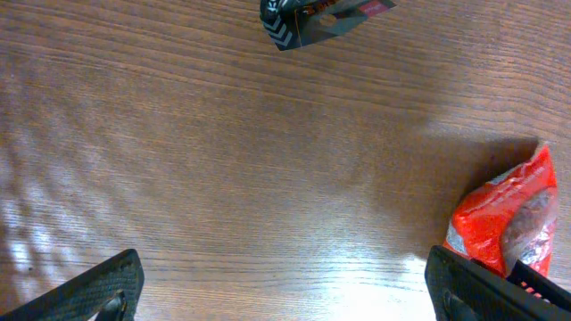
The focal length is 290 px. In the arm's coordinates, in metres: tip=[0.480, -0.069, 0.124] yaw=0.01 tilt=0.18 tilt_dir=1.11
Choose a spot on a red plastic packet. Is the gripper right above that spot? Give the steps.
Red plastic packet: pixel (502, 222)
Where the gripper would land: (271, 154)
Offset right in the picture ≈ 0.169 m
Offset up in the picture ≈ -0.044 m
Picture right, in the arm's axes = (cos(yaw), sin(yaw)) = (cos(0.01), sin(0.01)) = (1.000, 0.010)
Picture up, in the arm's axes = (-sin(yaw), cos(yaw)) = (-0.010, 1.000)
Move = offset right * picture right + offset up * picture up = 0.169 * (1.000, 0.010) + (-0.044) * (-0.010, 1.000) = (0.169, -0.042) m
Goal = tip + move = (0.480, -0.069) + (0.169, -0.042) = (0.649, -0.111) m
Length of the move = sqrt(0.169^2 + (-0.042)^2) = 0.174 m
Lined up (within 0.02 m)? 0.174 >= 0.02, so no
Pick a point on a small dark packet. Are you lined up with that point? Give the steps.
Small dark packet: pixel (290, 17)
Where the gripper would land: (271, 154)
Offset right in the picture ≈ 0.011 m
Offset up in the picture ≈ 0.092 m
Picture right, in the arm's axes = (cos(yaw), sin(yaw)) = (cos(0.01), sin(0.01)) = (1.000, 0.010)
Picture up, in the arm's axes = (-sin(yaw), cos(yaw)) = (-0.010, 1.000)
Move = offset right * picture right + offset up * picture up = 0.011 * (1.000, 0.010) + 0.092 * (-0.010, 1.000) = (0.010, 0.092) m
Goal = tip + move = (0.480, -0.069) + (0.010, 0.092) = (0.490, 0.023) m
Length of the move = sqrt(0.010^2 + 0.092^2) = 0.093 m
Lined up (within 0.02 m)? 0.093 >= 0.02, so no
